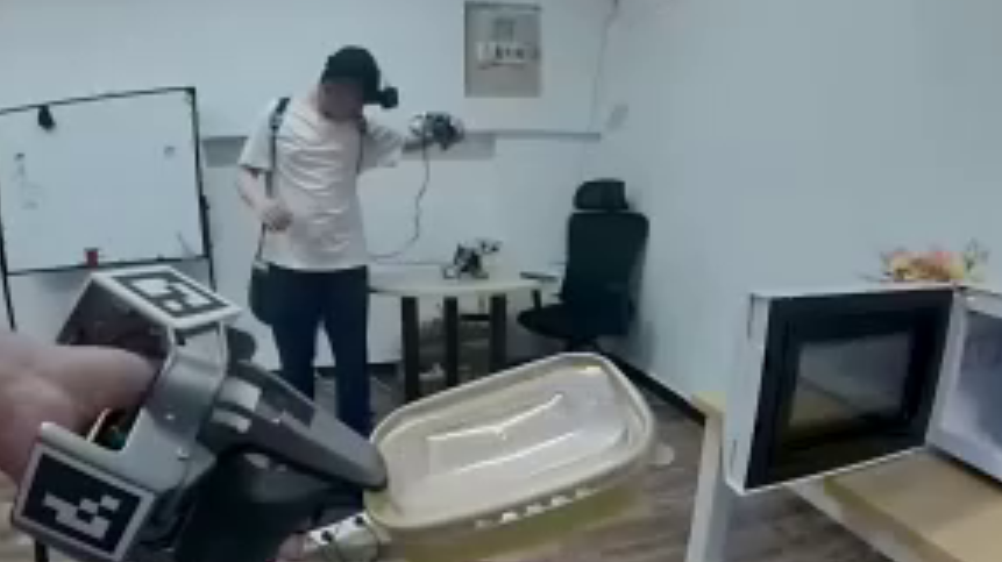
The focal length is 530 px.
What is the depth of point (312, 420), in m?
0.270
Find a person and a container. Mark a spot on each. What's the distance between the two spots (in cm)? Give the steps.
Person: at (319, 225), depth ≈ 179.9 cm
Container: at (514, 438), depth ≈ 31.6 cm
Gap across the image ≈ 64.3 cm
Depth gap = 179.9 − 31.6 = 148.3 cm
Total distance = √(gap across the image² + depth gap²) = √(64.3² + 148.3²) = 161.6 cm
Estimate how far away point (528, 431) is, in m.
0.317
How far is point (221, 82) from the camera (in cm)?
253.0
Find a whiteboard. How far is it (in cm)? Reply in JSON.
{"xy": [99, 183], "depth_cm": 234.9}
